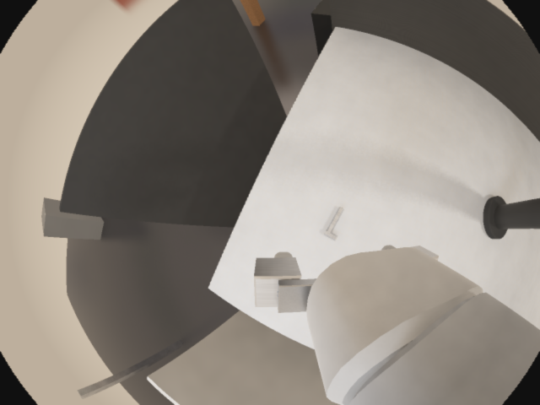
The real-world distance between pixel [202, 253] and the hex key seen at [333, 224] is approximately 131 centimeters.
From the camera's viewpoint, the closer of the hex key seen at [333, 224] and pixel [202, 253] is the hex key seen at [333, 224].
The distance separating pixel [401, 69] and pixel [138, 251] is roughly 229 centimeters.
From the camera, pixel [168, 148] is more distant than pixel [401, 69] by 21 centimeters.
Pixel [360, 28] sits 33 centimeters from the camera.
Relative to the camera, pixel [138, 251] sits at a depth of 163 centimeters.
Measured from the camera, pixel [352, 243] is 30 centimeters away.
